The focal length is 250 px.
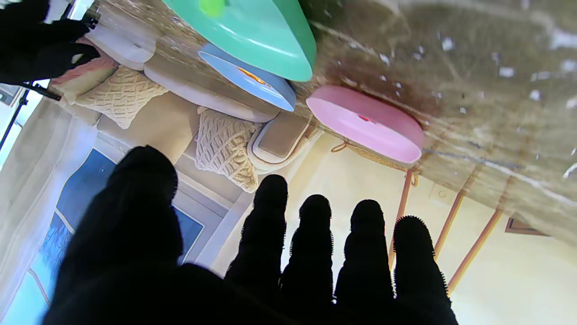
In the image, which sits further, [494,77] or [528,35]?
[494,77]

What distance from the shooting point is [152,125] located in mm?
714

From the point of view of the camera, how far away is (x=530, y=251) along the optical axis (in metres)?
0.431

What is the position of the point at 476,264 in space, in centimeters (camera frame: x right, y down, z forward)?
(34.7, 18.4, 45.9)

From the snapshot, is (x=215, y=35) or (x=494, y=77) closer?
(x=494, y=77)

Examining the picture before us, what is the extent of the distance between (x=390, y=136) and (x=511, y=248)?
15.10 inches

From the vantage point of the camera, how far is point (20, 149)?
2.626 feet

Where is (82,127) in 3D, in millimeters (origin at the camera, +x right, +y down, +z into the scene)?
(-659, -122, 766)

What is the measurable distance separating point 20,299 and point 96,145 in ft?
1.532

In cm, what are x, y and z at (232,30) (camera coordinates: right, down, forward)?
(-5.1, -11.8, 21.4)

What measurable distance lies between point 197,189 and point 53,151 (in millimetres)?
548

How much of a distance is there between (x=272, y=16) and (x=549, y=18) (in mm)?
154

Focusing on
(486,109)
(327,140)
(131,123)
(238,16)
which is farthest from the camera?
(131,123)

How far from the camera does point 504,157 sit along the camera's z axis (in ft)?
0.678

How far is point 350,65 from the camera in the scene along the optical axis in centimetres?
19.3

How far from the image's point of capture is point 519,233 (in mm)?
446

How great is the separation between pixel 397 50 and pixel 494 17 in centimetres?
5.4

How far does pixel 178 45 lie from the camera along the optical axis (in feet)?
1.468

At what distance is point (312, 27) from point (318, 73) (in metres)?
0.073

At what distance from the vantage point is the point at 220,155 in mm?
626

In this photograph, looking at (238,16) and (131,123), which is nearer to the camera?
(238,16)

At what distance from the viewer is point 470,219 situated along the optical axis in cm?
48.2

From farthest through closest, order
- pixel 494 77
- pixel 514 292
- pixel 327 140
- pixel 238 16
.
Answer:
1. pixel 327 140
2. pixel 514 292
3. pixel 238 16
4. pixel 494 77
